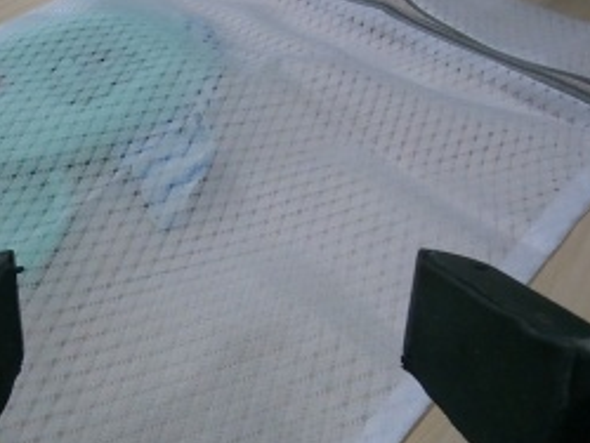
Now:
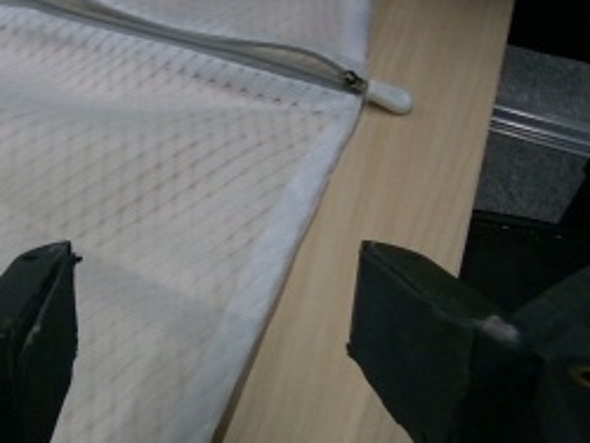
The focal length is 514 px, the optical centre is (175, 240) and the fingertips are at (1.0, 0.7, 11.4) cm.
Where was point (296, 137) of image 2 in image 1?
[586, 149]
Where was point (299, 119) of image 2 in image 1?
out of view
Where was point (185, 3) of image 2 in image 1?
[501, 32]
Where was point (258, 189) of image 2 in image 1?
[550, 175]
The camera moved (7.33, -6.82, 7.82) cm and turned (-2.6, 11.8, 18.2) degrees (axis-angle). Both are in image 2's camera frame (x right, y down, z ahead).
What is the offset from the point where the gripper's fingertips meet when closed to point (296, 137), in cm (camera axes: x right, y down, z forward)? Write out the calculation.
Match in image 1: (586, 149)
Lens distortion: small
With the camera's turn undone = (586, 149) rotated by (2.6, -11.8, -18.2) degrees = (396, 42)
Disparity in x = 396 - 296 = 100 px
Pixels from centre = 396 - 175 = 221 px
Depth = (focal length * move right - pixels from centre * move ahead) / disparity = (514 * 7.33 - 221 * 7.82) / 100 = (3767.62 - 1728.22) / 100 = 2039.4 / 100 = 20.4 cm
Right of the camera = (x - centre x) * depth / focal length = (296 - 175) * 20.4 / 514 = 4.8 cm
Down from the camera = (y - centre y) * depth / focal length = (137 - 240) * 20.4 / 514 = -4.1 cm
From the fingertips = (right, down, depth) - fingertips = (4.8, -4.1, 20.4) - (1.0, 0.7, 11.4) = (3.8, -4.8, 9.0) cm
If I closed now, would that point be between the fingertips? no
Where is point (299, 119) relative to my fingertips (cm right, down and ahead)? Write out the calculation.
Match in image 1: out of view, so can't triangulate
Depth ~ 20.2 cm
Right of the camera = (x - centre x) * depth / focal length = (299 - 175) * 20.2 / 514 = 4.9 cm
Down from the camera = (y - centre y) * depth / focal length = (119 - 240) * 20.2 / 514 = -4.8 cm
From the fingertips = (right, down, depth) - fingertips = (4.9, -4.8, 20.2) - (1.0, 0.7, 11.4) = (3.9, -5.5, 8.8) cm
If I closed now, would that point be between the fingertips? no
